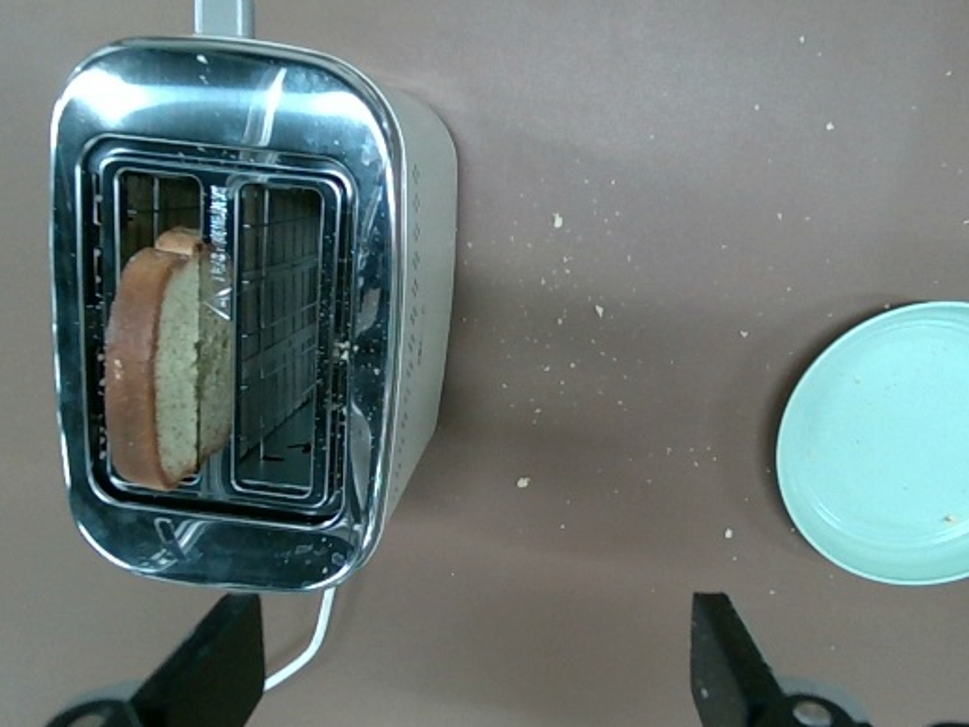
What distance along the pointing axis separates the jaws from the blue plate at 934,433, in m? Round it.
0.33
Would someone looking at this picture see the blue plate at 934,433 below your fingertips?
No.
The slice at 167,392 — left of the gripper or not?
Yes.
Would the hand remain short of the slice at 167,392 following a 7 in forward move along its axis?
No.
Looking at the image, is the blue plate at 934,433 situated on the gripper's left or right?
right
